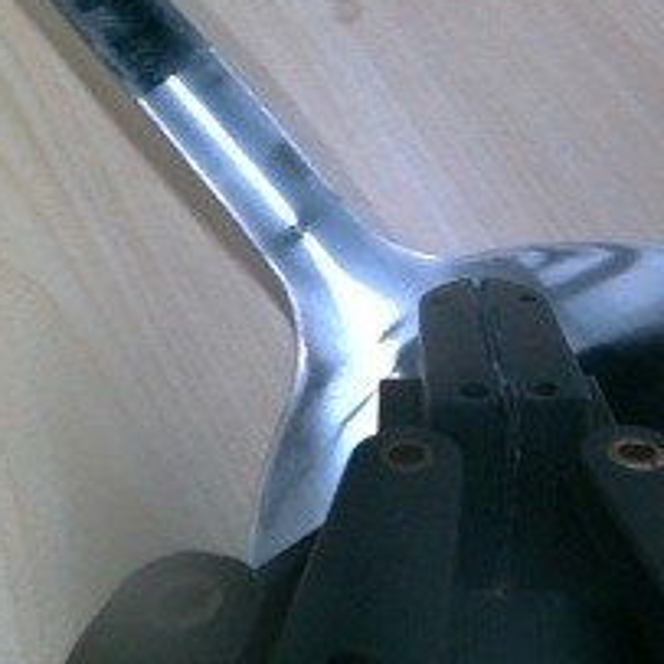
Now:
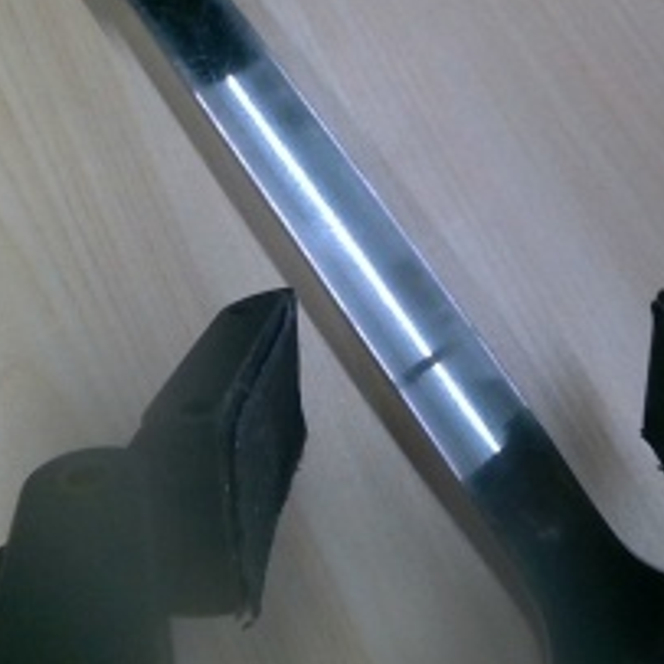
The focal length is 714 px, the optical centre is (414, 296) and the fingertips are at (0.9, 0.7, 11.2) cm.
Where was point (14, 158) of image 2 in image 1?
[73, 243]
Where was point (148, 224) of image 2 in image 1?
[225, 306]
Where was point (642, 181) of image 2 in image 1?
out of view
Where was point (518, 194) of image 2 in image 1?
[630, 239]
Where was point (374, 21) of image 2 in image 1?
[448, 65]
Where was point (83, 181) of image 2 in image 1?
[150, 262]
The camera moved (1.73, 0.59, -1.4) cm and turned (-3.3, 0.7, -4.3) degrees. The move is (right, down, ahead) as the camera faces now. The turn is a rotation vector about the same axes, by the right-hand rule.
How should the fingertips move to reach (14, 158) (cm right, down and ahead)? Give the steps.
Same point in image 1: (73, 243)
Lens distortion: small
Corrected for the turn = (73, 243) rotated by (3.3, -0.7, 4.3) degrees = (66, 175)
Shift in x = 66 − 14 = 52 px
Pixels from centre = 66 − 414 = -348 px
Depth = (focal length × move right − pixels from centre × move ahead) ÷ shift = (714 × 1.73 − (-348) × (-1.4)) ÷ 52 = (1235.22 − 487.2) ÷ 52 = 748.02 ÷ 52 = 14.4 cm
Right of the camera = (x − centre x) × depth ÷ focal length = (14 − 414) × 14.4 ÷ 714 = -8.1 cm
Down from the camera = (y − centre y) × depth ÷ focal length = (158 − 296) × 14.4 ÷ 714 = -2.8 cm
Offset = (right, down, depth) − fingertips = (-8.1, -2.8, 14.4) − (0.9, 0.7, 11.2) = (-9.0, -3.5, 3.2) cm
Between the fingers? no
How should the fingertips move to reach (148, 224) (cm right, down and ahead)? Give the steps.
Same point in image 1: (225, 306)
Lens distortion: small
Corrected for the turn = (225, 306) rotated by (3.3, -0.7, 4.3) degrees = (217, 250)
Shift in x = 217 − 148 = 69 px
Pixels from centre = 217 − 414 = -197 px
Depth = (focal length × move right − pixels from centre × move ahead) ÷ shift = (714 × 1.73 − (-197) × (-1.4)) ÷ 69 = (1235.22 − 275.8) ÷ 69 = 959.42 ÷ 69 = 13.9 cm
Right of the camera = (x − centre x) × depth ÷ focal length = (148 − 414) × 13.9 ÷ 714 = -5.2 cm
Down from the camera = (y − centre y) × depth ÷ focal length = (224 − 296) × 13.9 ÷ 714 = -1.4 cm
Offset = (right, down, depth) − fingertips = (-5.2, -1.4, 13.9) − (0.9, 0.7, 11.2) = (-6.1, -2.1, 2.7) cm
Between the fingers? no
